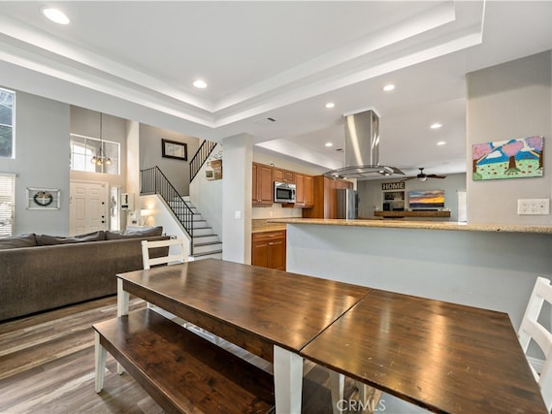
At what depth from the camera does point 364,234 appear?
8.73 ft

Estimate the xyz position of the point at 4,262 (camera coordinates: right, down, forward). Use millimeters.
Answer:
(-2871, 584, 2642)

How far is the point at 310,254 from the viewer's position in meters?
3.07

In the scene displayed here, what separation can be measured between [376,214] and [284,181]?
18.5 feet

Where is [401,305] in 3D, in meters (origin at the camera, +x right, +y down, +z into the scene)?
(0.65, 0.51, 1.34)

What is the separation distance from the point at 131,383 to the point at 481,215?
3.06 meters

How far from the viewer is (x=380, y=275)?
2.55m

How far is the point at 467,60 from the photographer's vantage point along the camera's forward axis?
2.13m

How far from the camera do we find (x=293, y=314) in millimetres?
1234

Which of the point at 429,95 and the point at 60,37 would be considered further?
the point at 429,95

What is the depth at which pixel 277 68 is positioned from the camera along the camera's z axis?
8.94 ft

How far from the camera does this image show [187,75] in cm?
283

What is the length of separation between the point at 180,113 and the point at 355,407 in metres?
3.55

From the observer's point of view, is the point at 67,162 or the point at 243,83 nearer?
the point at 243,83

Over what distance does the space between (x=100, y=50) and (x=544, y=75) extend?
3.75 m

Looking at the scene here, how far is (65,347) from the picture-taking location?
2245 mm

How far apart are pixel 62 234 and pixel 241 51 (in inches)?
277

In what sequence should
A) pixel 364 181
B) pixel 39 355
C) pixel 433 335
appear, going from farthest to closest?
1. pixel 364 181
2. pixel 39 355
3. pixel 433 335

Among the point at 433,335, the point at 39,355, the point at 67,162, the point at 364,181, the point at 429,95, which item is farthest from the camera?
the point at 364,181

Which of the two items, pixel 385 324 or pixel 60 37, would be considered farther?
pixel 60 37

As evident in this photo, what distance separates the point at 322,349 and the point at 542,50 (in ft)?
8.87

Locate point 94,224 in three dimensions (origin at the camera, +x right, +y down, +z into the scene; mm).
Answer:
(-5518, 529, 7669)

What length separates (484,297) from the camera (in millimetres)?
2076
